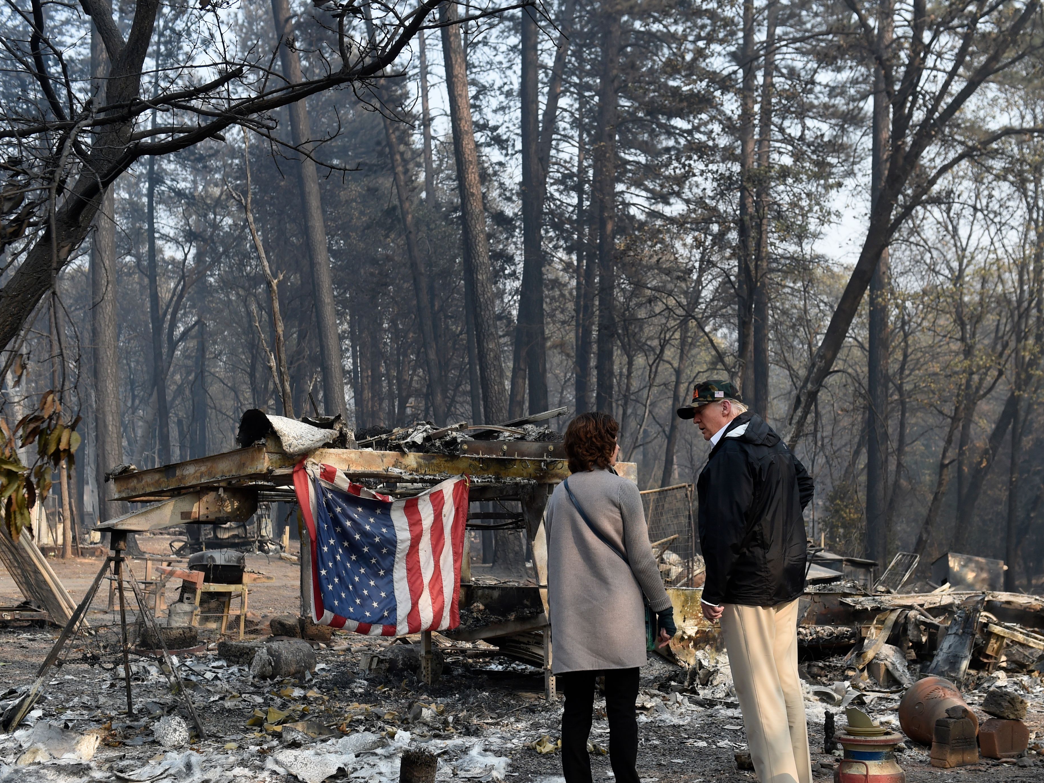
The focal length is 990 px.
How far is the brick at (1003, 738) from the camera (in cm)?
662.1
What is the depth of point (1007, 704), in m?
6.789
